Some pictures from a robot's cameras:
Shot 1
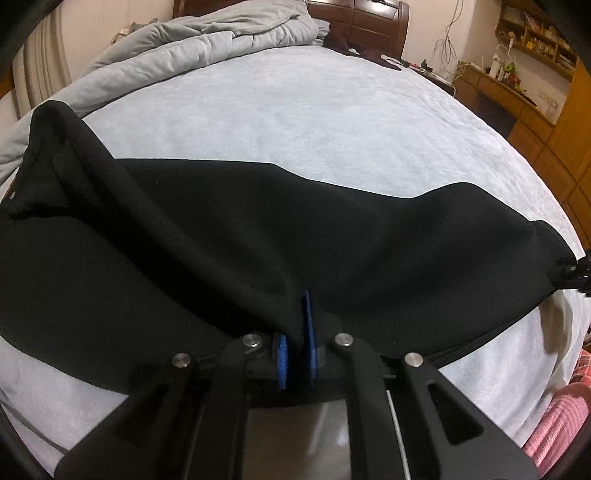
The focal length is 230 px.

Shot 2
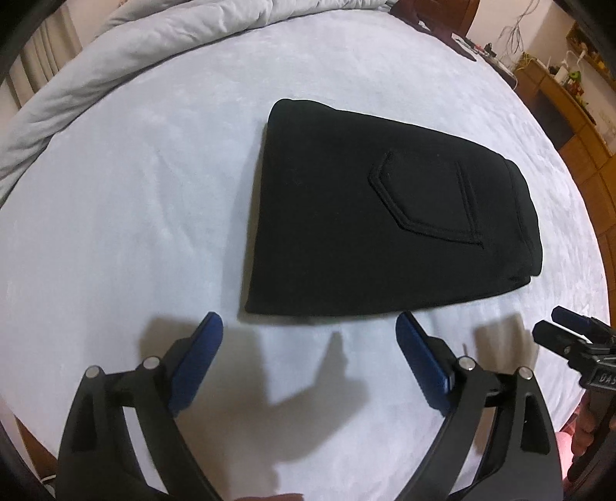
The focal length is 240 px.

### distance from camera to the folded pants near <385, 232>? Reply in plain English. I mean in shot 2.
I'd estimate 0.192 metres.

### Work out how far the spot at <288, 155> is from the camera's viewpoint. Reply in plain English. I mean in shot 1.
It's roughly 0.270 metres from the lens.

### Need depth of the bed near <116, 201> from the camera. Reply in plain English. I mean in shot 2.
That's 0.177 metres.

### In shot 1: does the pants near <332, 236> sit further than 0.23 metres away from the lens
Nope

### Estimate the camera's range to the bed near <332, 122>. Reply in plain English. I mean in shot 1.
Depth: 0.343 metres.

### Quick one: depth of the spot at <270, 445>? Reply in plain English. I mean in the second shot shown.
Its depth is about 0.130 metres.

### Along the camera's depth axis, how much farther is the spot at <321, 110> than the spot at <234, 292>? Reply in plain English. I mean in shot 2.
The spot at <321, 110> sits 0.071 metres further back.

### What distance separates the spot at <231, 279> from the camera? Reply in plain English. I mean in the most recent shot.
It's 0.173 metres away.

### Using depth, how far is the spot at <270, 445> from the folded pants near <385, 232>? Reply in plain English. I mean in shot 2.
approx 0.195 metres

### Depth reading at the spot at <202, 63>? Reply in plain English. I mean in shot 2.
The camera is 0.286 metres from the spot at <202, 63>.

